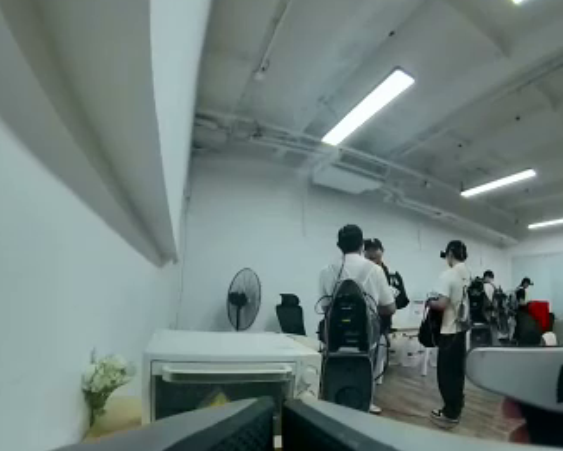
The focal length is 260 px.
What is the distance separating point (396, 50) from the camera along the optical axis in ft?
7.07

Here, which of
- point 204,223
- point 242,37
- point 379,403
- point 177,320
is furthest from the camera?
point 204,223

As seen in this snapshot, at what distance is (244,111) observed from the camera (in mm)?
3051

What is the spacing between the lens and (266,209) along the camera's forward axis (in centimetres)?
382.9

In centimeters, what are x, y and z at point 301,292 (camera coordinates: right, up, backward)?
(29.3, -96.5, -365.8)

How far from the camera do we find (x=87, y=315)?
565 millimetres

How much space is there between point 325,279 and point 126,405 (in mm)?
1397

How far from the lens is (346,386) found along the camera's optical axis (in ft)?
4.25

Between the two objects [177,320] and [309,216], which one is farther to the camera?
[309,216]

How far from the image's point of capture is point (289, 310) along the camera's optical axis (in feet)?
10.26

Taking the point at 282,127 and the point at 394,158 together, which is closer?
the point at 282,127

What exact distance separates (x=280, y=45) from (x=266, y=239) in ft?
7.80

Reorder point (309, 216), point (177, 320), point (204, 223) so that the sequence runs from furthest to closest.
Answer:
point (309, 216)
point (204, 223)
point (177, 320)

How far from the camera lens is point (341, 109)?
300.0cm

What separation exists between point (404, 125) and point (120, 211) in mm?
3422

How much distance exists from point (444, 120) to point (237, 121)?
255.8 cm

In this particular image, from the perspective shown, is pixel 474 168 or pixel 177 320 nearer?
pixel 177 320

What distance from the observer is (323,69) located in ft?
7.96

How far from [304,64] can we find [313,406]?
2808mm

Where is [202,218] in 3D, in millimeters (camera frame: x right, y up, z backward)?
(-1074, 113, -3513)

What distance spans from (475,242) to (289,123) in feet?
16.34

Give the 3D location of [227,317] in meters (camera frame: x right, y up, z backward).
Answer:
(-0.722, -1.199, -3.239)

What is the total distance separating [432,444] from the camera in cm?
5.2
